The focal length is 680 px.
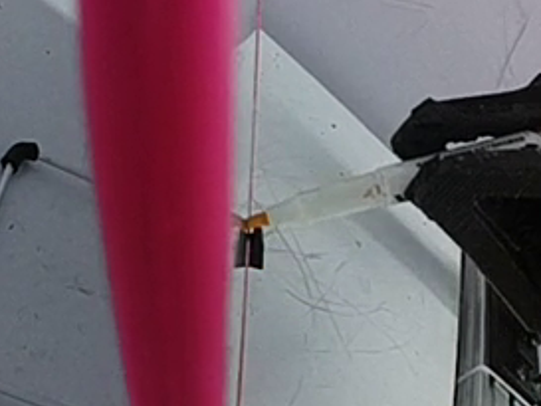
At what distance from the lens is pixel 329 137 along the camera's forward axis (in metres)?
0.683

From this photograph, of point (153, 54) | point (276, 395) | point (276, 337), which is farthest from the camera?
point (276, 337)

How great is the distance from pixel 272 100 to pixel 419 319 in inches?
9.81

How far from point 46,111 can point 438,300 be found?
1.282 ft

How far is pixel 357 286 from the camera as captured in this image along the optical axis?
0.530 m

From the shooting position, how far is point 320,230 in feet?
1.791

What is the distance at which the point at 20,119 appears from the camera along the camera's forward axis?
392mm

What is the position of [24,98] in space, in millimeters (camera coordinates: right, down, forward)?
(-155, -67, 405)

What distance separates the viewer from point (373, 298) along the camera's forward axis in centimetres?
53.7

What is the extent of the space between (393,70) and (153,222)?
74.6 cm

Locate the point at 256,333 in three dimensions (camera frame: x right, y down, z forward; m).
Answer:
(-0.008, 0.081, 0.414)

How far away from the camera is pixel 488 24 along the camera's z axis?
0.702m

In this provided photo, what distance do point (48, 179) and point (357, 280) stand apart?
0.266 m

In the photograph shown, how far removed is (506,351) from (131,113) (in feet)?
2.059

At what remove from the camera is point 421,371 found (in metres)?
0.513

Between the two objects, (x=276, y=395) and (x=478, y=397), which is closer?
(x=276, y=395)

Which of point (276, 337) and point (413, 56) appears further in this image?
point (413, 56)

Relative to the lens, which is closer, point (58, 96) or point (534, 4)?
point (58, 96)

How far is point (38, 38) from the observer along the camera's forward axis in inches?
17.90

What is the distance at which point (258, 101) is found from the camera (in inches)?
24.51

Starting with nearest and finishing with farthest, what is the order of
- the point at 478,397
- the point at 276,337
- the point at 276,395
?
the point at 276,395 < the point at 276,337 < the point at 478,397

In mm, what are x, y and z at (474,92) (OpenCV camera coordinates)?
(233, -124, 737)

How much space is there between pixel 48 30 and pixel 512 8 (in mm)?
489
